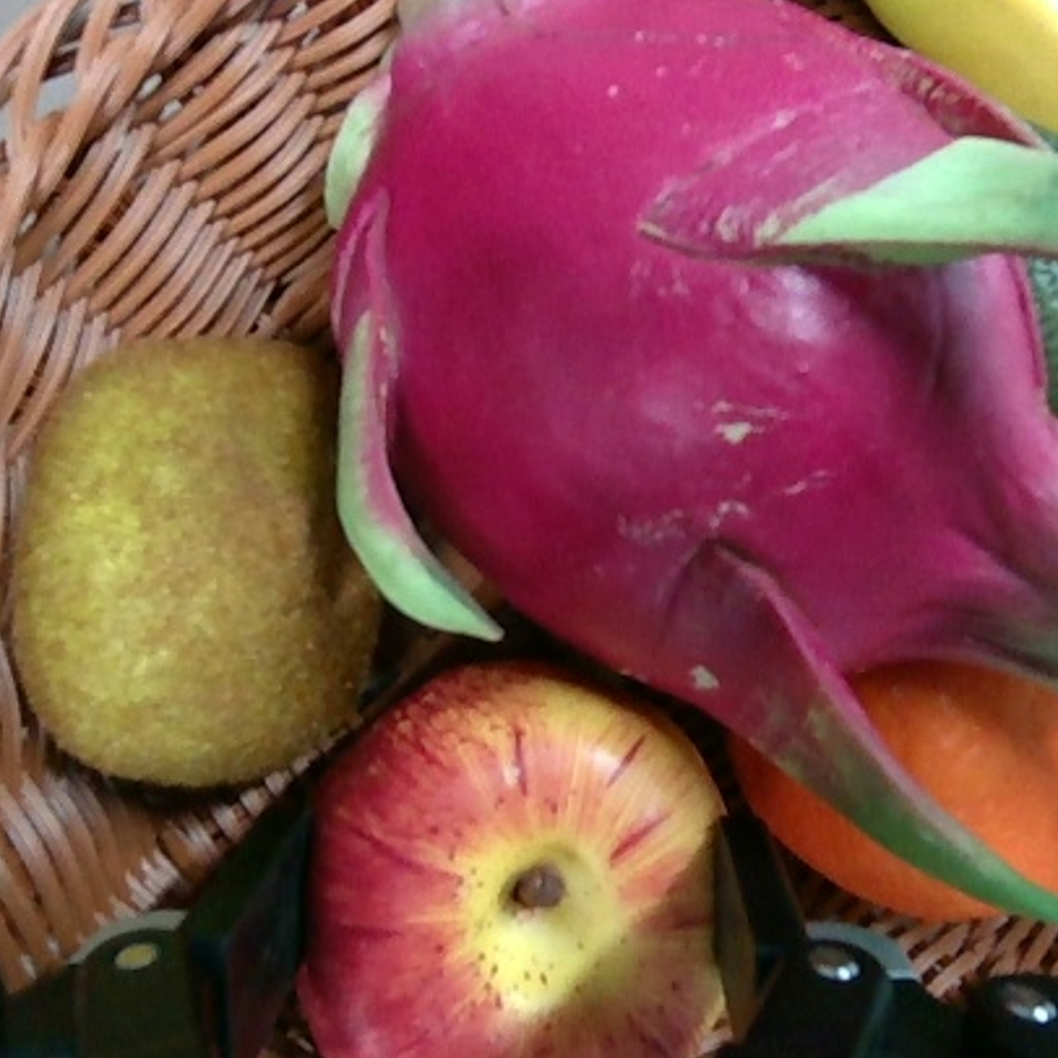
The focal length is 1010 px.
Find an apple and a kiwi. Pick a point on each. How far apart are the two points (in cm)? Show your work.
Apple: at (506, 968), depth ~ 13.5 cm
Kiwi: at (194, 598), depth ~ 13.4 cm
Gap in the image plane ~ 6.5 cm
Depth gap = 13.5 - 13.4 = 0.1 cm
Total distance = sqrt(gap in the image plane**2 + depth gap**2) = sqrt(6.5**2 + 0.1**2) = 6.5 cm
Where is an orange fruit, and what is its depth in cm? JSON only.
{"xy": [1004, 751], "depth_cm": 16.2}
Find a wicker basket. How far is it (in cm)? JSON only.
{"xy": [113, 186], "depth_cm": 14.9}
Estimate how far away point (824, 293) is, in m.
0.118
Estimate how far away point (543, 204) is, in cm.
12.5
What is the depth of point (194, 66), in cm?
15.0
